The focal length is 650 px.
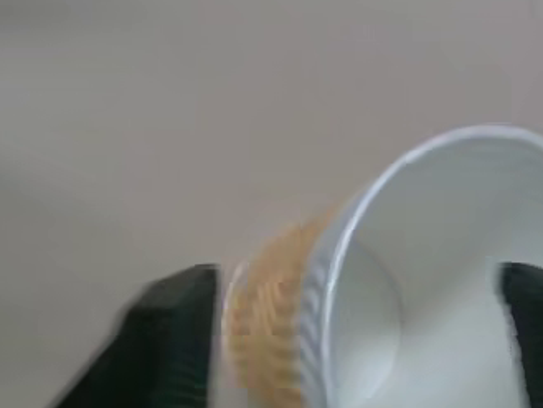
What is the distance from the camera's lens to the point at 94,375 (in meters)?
0.072

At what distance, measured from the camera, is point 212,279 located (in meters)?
0.102

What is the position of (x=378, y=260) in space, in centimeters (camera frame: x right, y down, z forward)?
(3.2, 1.7, 19.6)

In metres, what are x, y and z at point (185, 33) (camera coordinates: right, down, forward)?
(-0.024, -0.048, 0.186)

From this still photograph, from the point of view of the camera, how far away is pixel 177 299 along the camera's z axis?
0.277 feet

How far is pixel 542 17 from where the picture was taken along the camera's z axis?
23.9cm

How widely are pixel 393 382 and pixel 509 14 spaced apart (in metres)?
0.139

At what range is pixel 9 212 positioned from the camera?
16.4 centimetres

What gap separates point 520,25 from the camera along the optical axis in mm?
235

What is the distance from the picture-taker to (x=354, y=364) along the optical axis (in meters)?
0.187

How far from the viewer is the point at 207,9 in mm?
190

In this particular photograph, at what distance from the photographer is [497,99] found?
22.7 centimetres

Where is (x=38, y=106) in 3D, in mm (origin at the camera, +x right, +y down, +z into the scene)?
(-60, -25, 169)
